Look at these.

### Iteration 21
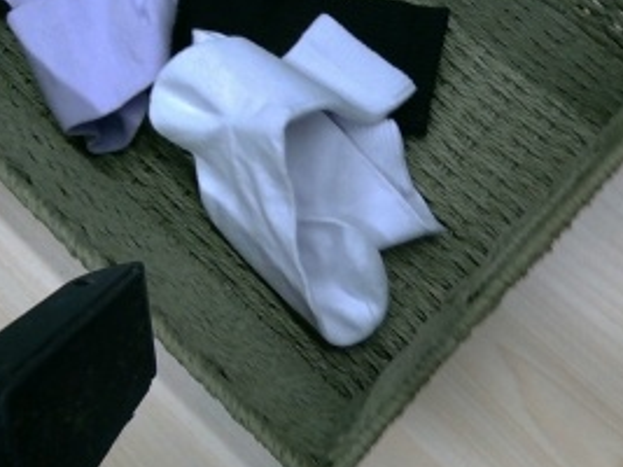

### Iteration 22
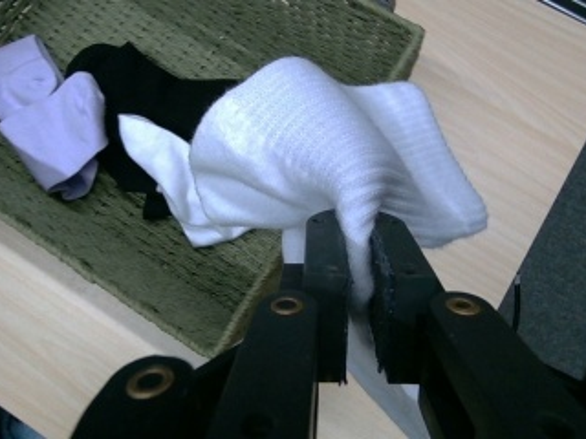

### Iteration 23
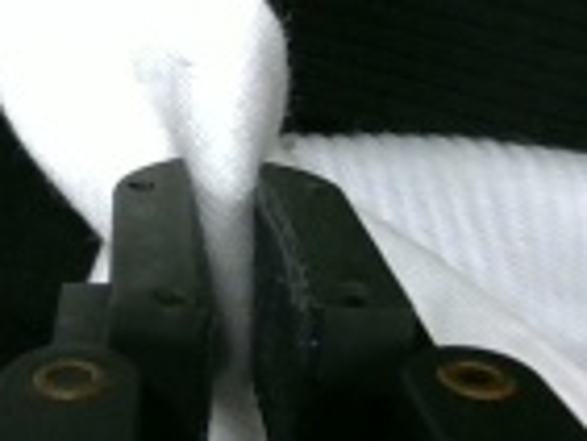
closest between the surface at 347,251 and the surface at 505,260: the surface at 347,251
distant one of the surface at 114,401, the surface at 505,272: the surface at 505,272
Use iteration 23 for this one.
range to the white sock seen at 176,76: 10.5cm
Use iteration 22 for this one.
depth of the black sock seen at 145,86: 38.3cm
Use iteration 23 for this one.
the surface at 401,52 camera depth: 14.3cm
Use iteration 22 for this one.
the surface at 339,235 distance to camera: 9.5cm
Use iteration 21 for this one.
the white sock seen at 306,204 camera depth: 26.1cm
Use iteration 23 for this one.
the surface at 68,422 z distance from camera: 6.4cm
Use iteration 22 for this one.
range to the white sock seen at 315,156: 11.0cm
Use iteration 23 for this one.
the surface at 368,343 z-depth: 7.8cm
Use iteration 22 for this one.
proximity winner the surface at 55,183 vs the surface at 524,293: the surface at 55,183
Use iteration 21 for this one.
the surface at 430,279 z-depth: 27.6cm
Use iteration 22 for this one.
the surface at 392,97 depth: 15.9cm
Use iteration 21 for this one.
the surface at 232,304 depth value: 26.8cm
